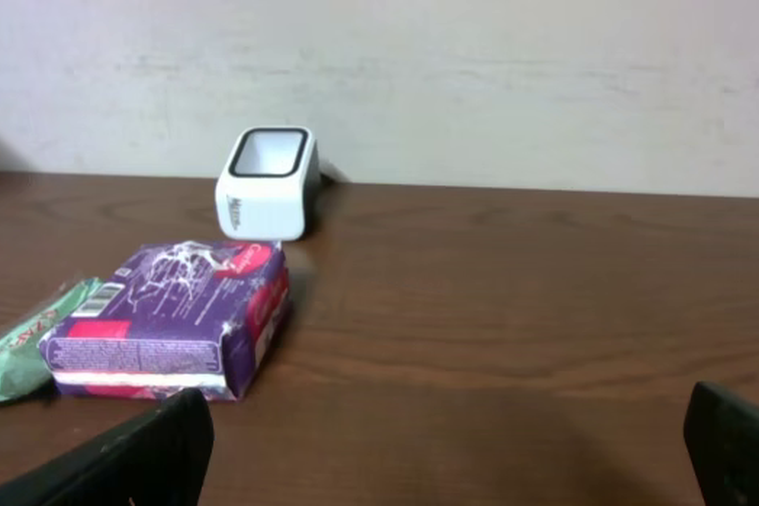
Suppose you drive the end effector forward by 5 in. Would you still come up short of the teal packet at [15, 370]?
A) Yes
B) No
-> A
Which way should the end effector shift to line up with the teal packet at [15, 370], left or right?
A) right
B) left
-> B
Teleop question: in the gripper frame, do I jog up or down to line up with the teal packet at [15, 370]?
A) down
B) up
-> A
